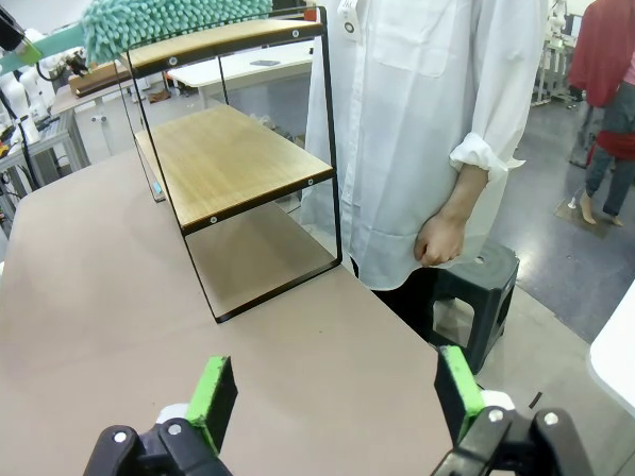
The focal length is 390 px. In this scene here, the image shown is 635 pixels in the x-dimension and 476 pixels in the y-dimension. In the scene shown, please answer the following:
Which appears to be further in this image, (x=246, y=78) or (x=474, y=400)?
(x=246, y=78)

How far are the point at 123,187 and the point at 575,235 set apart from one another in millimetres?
2169

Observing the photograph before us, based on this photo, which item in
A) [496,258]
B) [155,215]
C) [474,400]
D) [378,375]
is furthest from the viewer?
[496,258]

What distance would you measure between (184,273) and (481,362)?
1.131 metres

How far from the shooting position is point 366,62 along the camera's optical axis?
0.591m

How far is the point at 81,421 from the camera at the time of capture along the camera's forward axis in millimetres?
378

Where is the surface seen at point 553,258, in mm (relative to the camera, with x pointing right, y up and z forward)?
(1202, -98, 1699)

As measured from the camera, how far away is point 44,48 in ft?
1.207

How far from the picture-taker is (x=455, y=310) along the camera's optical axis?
56.50 inches

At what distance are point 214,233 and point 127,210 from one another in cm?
25.5

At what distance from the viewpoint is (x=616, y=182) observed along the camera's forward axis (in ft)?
5.820

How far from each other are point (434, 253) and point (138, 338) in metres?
0.493

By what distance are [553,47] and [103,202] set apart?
14.323 feet

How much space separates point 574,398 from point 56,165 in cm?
324.2

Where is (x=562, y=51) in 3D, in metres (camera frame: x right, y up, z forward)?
(2.661, 2.066, 3.242)

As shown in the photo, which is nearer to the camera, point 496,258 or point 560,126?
point 496,258

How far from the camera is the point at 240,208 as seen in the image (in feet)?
1.423

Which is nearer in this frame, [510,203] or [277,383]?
[277,383]

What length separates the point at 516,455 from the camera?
0.271 ft

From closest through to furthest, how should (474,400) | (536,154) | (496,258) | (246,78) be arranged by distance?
(474,400)
(496,258)
(246,78)
(536,154)

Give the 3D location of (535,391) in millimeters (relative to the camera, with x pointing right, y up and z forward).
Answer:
(788, -549, 1151)

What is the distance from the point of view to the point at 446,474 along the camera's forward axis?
7.1 cm

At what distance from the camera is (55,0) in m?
3.816
